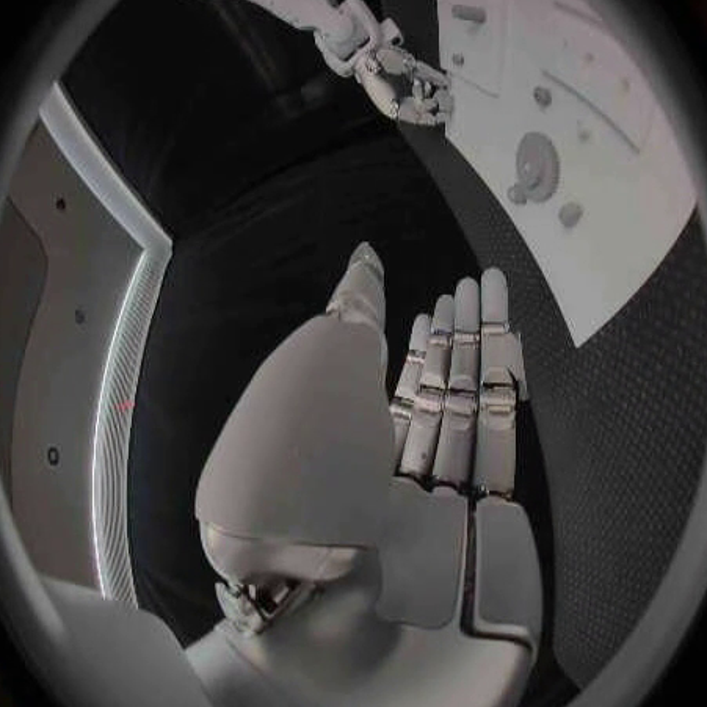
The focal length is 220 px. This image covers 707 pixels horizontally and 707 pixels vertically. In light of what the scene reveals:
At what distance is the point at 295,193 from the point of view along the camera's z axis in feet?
3.34

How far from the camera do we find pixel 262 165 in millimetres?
1077

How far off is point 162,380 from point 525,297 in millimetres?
1387

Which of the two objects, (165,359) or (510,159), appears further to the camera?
(165,359)

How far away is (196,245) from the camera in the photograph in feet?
3.80

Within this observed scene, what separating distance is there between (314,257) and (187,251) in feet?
3.62

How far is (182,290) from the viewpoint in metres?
1.03

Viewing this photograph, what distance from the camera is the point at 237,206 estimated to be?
115.5cm

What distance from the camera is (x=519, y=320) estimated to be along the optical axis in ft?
0.81

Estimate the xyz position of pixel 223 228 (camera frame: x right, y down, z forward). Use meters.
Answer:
(-0.822, -0.630, 1.115)

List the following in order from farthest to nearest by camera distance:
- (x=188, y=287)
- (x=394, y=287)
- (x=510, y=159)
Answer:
(x=188, y=287) → (x=394, y=287) → (x=510, y=159)

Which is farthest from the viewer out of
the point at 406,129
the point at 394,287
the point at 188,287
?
the point at 188,287

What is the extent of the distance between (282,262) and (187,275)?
0.77 meters

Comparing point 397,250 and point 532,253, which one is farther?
point 397,250

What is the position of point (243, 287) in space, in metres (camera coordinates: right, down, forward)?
(-0.498, -0.237, 0.879)

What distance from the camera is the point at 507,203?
0.22m

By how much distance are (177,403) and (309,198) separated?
1.02m

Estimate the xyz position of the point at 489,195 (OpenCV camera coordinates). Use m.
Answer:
(0.205, -0.190, 0.249)

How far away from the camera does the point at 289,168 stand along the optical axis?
1.14 meters

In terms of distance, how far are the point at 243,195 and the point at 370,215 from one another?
38.13 inches

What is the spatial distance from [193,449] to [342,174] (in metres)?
1.25

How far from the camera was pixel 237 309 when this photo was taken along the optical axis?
2.778 ft

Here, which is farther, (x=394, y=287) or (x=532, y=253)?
(x=394, y=287)
